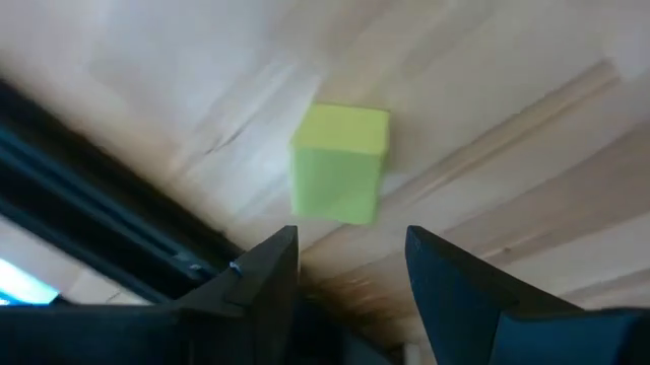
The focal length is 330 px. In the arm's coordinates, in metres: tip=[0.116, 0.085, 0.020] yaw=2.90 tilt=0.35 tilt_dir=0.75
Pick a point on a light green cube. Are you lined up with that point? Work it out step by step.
Light green cube: at (340, 163)
Going straight down, the gripper lands at: (364, 207)
Offset right in the image ≈ -0.009 m
Offset up in the image ≈ 0.019 m
Image right, in the arm's axes = (cos(yaw), sin(yaw)) = (cos(2.90), sin(2.90)) = (-0.971, 0.239)
Image up, in the arm's axes = (-sin(yaw), cos(yaw)) = (-0.239, -0.971)
Move = offset right * image right + offset up * image up = -0.009 * (-0.971, 0.239) + 0.019 * (-0.239, -0.971) = (0.004, -0.021) m
Target = tip + move = (0.116, 0.085) + (0.004, -0.021) = (0.120, 0.064) m
Length of the move = sqrt(0.004^2 + (-0.021)^2) = 0.021 m
Lined up (within 0.02 m)? 0.021 >= 0.02, so no
